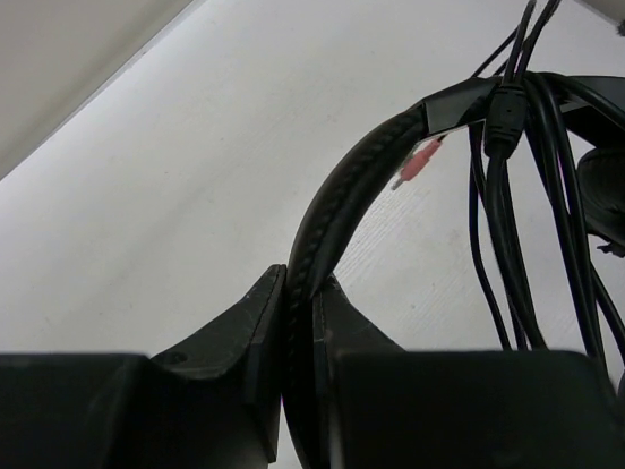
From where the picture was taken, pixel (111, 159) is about 0.528 m away.
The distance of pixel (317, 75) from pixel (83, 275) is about 0.358 m.
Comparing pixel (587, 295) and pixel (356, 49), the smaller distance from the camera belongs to pixel (587, 295).
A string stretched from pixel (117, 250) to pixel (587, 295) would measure 0.480 m.
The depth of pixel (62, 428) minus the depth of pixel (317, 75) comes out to -0.511 m.
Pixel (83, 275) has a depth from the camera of 0.495 m.
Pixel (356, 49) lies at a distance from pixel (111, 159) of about 0.326 m.
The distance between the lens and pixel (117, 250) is 0.500 m.
